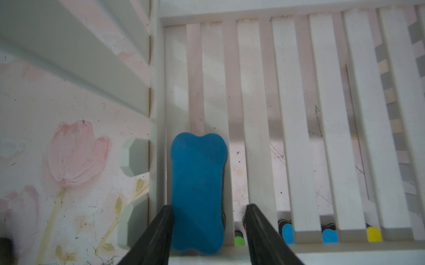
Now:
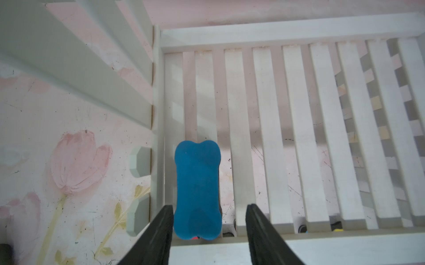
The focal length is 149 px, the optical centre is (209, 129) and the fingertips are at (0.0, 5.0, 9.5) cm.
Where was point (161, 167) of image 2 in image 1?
[162, 163]
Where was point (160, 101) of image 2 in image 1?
[159, 84]
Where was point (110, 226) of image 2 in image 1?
[111, 221]
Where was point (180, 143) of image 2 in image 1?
[178, 136]
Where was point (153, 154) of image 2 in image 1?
[152, 147]
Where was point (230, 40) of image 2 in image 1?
[244, 7]
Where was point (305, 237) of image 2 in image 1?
[336, 249]
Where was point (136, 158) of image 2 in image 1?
[128, 152]
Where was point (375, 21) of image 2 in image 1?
out of view
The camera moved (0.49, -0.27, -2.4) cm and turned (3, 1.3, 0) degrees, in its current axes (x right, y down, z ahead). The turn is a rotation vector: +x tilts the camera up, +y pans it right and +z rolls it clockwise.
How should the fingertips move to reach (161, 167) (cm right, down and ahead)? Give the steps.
Same point in image 1: (162, 163)
Lens distortion: small
Corrected for the turn = (162, 163) rotated by (-3, -1.3, 0) degrees = (158, 172)
Shift in y = 172 - 167 = 5 px, too small to triangulate
Depth ≈ 13.0 cm
Right of the camera = (x - centre x) · depth / focal length = (161 - 209) · 13.0 / 149 = -4.2 cm
Down from the camera = (y - centre y) · depth / focal length = (167 - 129) · 13.0 / 149 = 3.3 cm
Offset = (right, down, depth) - fingertips = (-4.2, 3.3, 13.0) - (0.0, 5.0, 9.5) = (-4.2, -1.7, 3.5) cm
If I closed now, would that point be between the fingertips? no
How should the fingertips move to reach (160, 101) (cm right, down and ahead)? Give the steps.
Same point in image 1: (159, 84)
Lens distortion: small
Corrected for the turn = (159, 84) rotated by (-3, -1.3, 0) degrees = (156, 92)
Shift in y = 92 - 101 = -9 px, too small to triangulate
Depth ≈ 13.9 cm
Right of the camera ≈ -4.6 cm
Down from the camera ≈ -2.4 cm
Offset = (right, down, depth) - fingertips = (-4.6, -2.4, 13.9) - (0.0, 5.0, 9.5) = (-4.6, -7.4, 4.4) cm
If I closed now, would that point be between the fingertips? no
